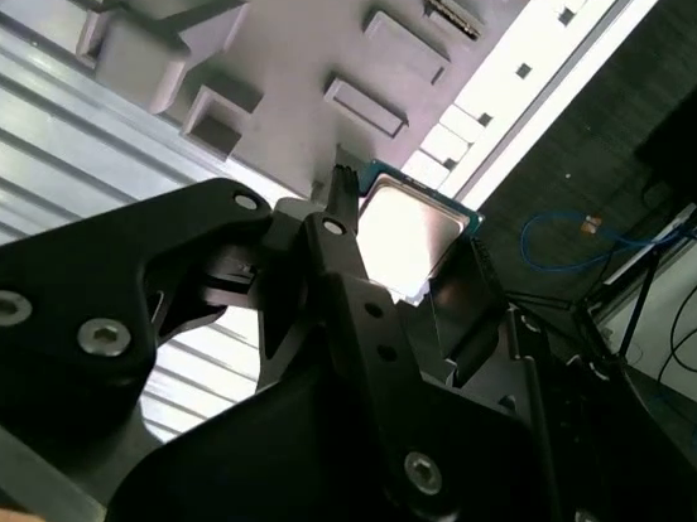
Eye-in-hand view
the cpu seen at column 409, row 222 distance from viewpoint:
5.7 in.
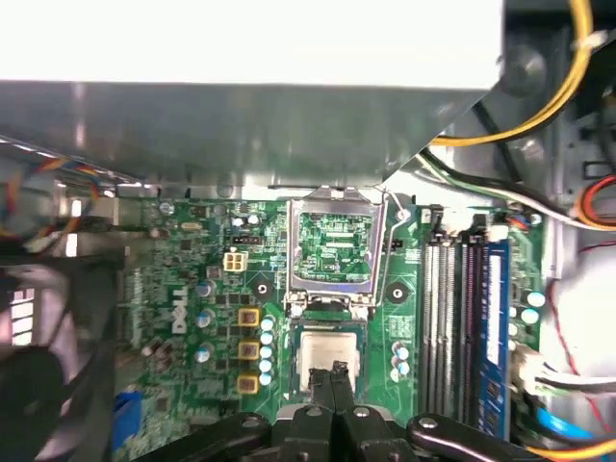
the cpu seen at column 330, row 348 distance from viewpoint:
8.2 in.
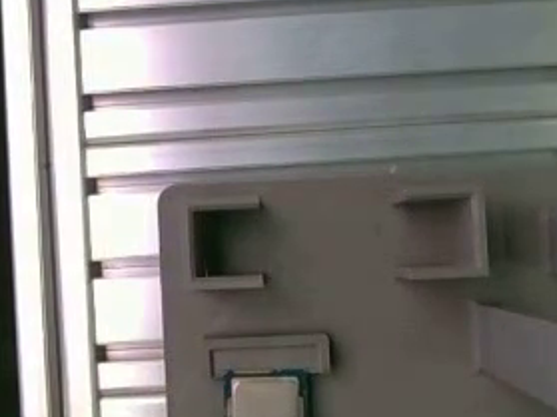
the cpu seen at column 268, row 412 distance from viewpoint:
13.8 in.
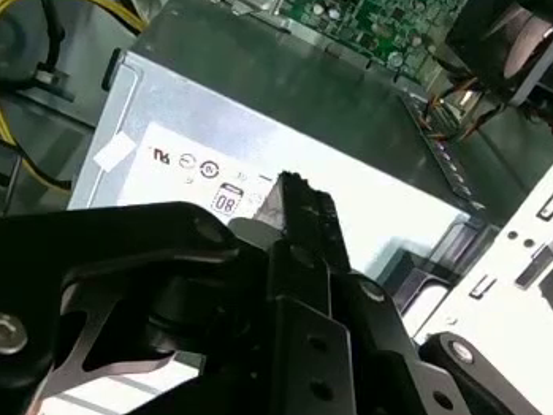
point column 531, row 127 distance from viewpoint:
10.1 in.
